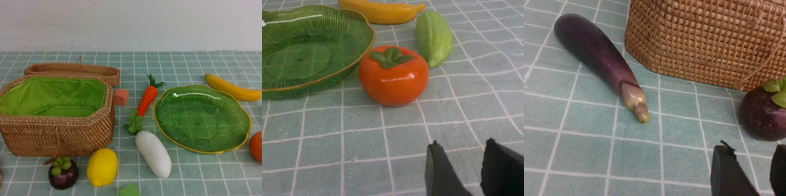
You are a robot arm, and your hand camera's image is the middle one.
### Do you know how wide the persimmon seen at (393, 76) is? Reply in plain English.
The width across the persimmon seen at (393, 76) works out to 3 in.

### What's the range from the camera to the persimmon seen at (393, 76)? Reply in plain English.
The persimmon seen at (393, 76) sits 11 in from the camera.

